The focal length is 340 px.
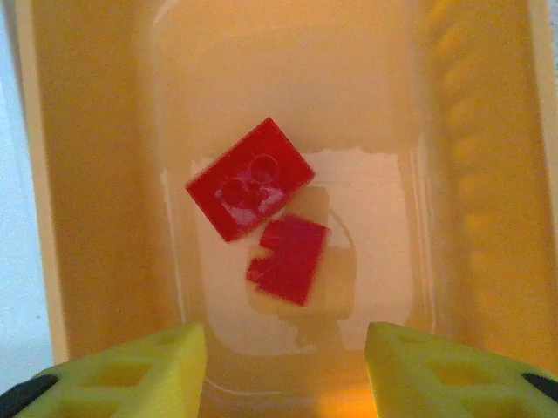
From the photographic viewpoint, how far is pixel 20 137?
0.186 meters

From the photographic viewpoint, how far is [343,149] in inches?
6.55

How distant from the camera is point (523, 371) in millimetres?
63

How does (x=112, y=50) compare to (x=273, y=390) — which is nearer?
(x=112, y=50)

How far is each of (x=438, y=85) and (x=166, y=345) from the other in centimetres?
15.4

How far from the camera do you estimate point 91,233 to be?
12.6 cm

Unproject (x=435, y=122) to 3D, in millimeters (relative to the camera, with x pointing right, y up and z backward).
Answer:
(73, 42, -160)

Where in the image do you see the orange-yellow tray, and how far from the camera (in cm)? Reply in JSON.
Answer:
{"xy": [88, 174], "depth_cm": 12.8}

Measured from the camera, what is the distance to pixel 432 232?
163 millimetres

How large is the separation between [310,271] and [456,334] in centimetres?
8.1

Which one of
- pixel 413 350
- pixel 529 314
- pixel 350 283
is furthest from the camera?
pixel 350 283

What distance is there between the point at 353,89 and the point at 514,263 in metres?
0.102

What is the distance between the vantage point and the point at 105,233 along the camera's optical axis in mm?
133

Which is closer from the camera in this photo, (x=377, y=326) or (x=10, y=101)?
(x=377, y=326)

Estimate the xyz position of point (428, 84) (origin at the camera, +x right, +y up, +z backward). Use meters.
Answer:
(0.070, 0.061, -0.161)

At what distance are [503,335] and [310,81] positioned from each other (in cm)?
13.7

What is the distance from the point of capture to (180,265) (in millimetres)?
172

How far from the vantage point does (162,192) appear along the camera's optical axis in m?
0.171
